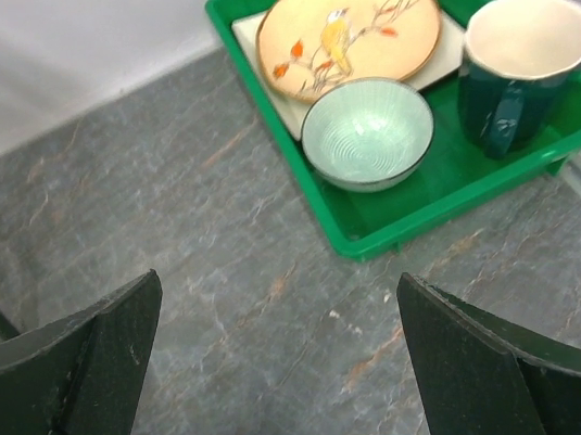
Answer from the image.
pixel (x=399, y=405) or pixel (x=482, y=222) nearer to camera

Pixel (x=399, y=405)

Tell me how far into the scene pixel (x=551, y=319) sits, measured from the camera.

Around 0.324 meters

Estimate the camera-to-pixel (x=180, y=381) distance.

Around 0.364 meters

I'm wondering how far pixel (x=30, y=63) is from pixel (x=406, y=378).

Around 0.533 meters

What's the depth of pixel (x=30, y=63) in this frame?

Around 0.498 meters

